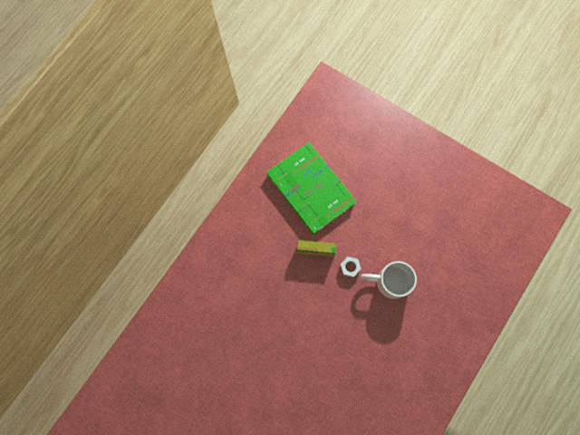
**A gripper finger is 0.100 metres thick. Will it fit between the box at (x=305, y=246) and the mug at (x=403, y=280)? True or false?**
False

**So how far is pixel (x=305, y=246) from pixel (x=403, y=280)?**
~0.225 metres

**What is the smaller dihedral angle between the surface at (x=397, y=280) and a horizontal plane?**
~0°

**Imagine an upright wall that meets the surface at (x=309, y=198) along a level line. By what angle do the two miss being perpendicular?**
~0°

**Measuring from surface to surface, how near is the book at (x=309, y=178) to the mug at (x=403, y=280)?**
~0.133 metres

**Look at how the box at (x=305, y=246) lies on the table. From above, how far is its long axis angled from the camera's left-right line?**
~6°

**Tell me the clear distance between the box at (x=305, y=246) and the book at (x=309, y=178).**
~0.022 metres

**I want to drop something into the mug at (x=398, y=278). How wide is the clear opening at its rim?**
~0.066 metres

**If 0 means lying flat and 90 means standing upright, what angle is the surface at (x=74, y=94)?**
~90°

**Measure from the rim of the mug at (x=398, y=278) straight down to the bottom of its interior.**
~0.062 metres

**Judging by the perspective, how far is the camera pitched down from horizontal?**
~76°

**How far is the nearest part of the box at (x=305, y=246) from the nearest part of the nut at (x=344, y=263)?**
~0.021 metres

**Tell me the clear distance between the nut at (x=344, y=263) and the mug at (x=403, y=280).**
~0.013 metres

